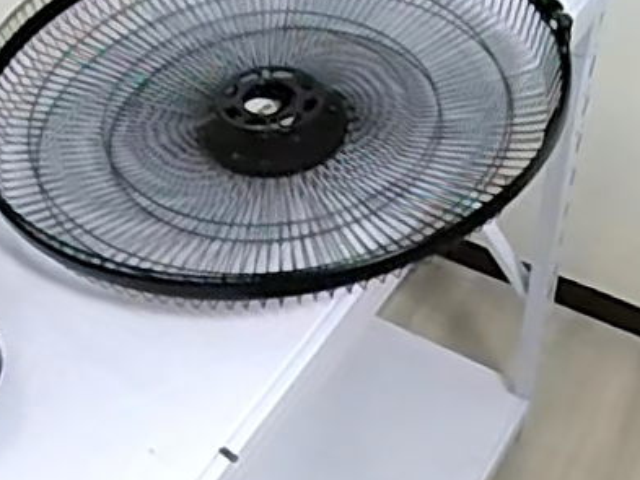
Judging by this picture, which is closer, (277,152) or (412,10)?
(277,152)

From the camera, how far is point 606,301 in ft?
6.005

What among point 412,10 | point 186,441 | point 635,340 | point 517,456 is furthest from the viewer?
point 635,340

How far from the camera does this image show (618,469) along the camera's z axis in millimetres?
1625

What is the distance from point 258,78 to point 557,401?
1063 mm

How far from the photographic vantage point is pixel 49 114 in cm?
88.6

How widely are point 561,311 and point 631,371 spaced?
0.165m

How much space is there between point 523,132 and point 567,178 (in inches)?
17.15

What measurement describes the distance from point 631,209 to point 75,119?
1224 mm

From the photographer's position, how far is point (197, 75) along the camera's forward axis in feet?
2.953

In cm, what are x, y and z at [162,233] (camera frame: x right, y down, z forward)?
(-13.7, -0.6, 83.4)

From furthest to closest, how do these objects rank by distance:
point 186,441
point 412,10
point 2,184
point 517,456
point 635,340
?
point 635,340 > point 517,456 > point 412,10 > point 2,184 > point 186,441

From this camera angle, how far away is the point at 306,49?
923mm

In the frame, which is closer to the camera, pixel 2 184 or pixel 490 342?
pixel 2 184

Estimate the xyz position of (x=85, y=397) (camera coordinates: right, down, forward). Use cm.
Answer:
(-17.6, 11.8, 72.7)

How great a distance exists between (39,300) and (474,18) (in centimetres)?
50.2

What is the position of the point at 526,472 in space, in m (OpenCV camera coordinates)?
(0.344, 0.386, 1.619)

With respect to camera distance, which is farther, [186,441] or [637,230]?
[637,230]

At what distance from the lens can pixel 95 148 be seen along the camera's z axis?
2.743 feet

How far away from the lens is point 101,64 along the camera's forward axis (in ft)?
3.124

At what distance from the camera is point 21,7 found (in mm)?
932

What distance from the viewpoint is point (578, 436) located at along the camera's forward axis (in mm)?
1670

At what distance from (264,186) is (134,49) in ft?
0.725
